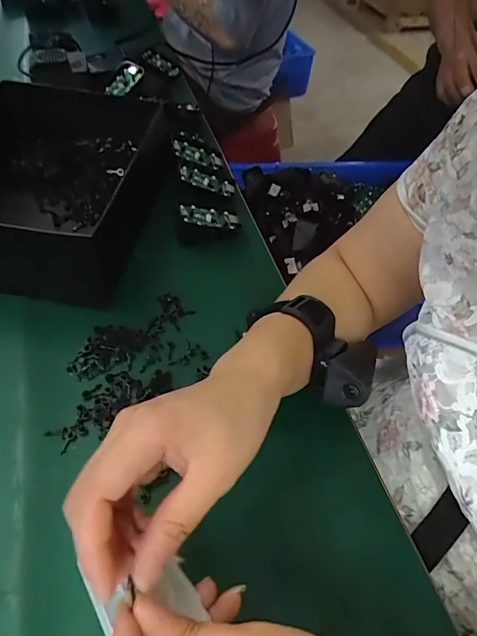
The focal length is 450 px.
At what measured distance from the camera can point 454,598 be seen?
0.306m

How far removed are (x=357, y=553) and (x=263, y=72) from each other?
87.1 cm

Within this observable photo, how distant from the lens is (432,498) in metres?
0.323

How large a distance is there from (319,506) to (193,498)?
124 mm

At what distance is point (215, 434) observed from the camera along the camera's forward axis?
21.9 cm

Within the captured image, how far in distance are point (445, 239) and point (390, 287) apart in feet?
0.313

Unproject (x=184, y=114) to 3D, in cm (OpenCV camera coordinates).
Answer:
(-6.9, -26.0, 56.9)

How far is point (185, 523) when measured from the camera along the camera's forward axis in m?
0.211

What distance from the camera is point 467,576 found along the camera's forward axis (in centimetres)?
30.1

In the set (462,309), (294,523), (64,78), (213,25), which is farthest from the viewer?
(213,25)

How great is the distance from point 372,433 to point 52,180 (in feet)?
1.389

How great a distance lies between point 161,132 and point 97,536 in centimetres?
41.6

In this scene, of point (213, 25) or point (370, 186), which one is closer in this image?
point (213, 25)

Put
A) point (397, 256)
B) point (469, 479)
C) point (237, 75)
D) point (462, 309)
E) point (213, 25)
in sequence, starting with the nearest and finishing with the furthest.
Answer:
point (469, 479), point (462, 309), point (397, 256), point (213, 25), point (237, 75)

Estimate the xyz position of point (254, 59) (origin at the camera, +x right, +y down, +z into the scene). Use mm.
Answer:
(30, -483, 831)

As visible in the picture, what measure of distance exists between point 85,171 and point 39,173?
0.168ft

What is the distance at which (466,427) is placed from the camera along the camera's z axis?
0.255 metres

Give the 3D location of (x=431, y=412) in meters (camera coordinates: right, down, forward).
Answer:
(0.117, 0.058, 0.271)

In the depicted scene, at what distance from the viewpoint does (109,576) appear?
0.625 ft

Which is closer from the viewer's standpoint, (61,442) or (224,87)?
(61,442)

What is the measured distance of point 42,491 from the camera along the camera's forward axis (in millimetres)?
299

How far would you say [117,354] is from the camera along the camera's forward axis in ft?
1.219

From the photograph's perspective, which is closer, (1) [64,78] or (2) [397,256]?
(2) [397,256]
